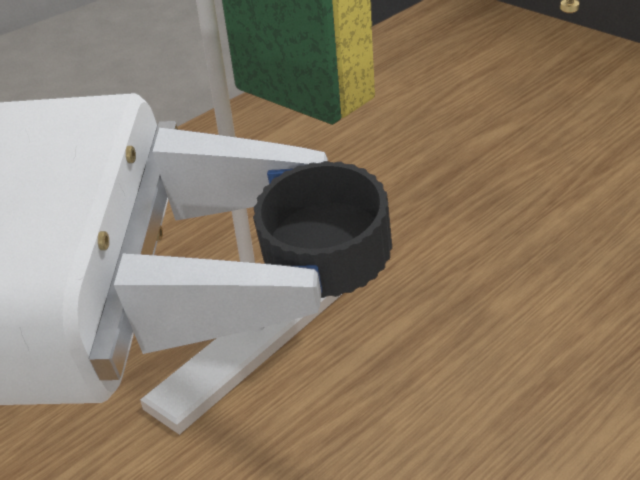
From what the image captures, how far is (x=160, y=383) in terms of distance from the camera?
1.678ft

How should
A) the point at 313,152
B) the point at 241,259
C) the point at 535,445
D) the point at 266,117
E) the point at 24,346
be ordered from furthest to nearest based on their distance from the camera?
the point at 266,117
the point at 241,259
the point at 535,445
the point at 313,152
the point at 24,346

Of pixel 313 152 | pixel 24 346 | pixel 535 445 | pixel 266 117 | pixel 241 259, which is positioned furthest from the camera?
pixel 266 117

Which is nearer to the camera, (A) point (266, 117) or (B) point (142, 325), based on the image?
(B) point (142, 325)

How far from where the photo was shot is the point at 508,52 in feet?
2.673

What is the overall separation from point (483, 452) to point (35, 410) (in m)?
0.251

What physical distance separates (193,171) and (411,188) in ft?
1.346

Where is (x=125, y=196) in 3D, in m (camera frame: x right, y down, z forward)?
(-0.054, -0.012, 0.253)

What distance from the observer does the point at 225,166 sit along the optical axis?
0.262 metres

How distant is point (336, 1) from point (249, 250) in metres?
0.172

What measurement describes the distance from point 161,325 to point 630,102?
0.590m

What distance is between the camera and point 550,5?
0.859 meters

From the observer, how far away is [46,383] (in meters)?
0.226

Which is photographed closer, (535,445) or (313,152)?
(313,152)

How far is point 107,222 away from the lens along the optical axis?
0.238m

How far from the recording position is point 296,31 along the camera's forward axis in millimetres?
384

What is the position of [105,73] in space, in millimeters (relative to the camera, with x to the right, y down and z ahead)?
(-549, -426, 2329)

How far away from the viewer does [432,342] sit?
535 millimetres

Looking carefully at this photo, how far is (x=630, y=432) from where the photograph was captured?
0.472 metres

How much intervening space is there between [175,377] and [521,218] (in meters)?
0.262

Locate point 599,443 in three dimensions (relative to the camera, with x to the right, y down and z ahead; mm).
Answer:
(144, 105, 468)

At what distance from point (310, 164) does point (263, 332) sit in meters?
0.292
